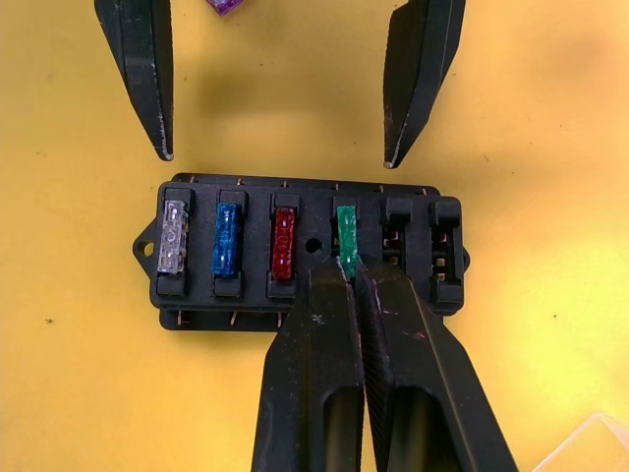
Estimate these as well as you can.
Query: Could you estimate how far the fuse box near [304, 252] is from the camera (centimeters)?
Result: Depth: 11.0cm.
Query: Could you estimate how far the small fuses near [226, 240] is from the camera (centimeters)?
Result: Depth: 10.4cm.
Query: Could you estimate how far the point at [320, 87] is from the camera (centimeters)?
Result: Depth: 14.7cm.
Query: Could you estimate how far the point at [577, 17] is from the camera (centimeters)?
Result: Depth: 16.2cm.
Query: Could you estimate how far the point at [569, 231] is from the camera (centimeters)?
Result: Depth: 14.5cm.
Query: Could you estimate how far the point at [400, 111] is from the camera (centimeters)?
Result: Depth: 11.7cm.
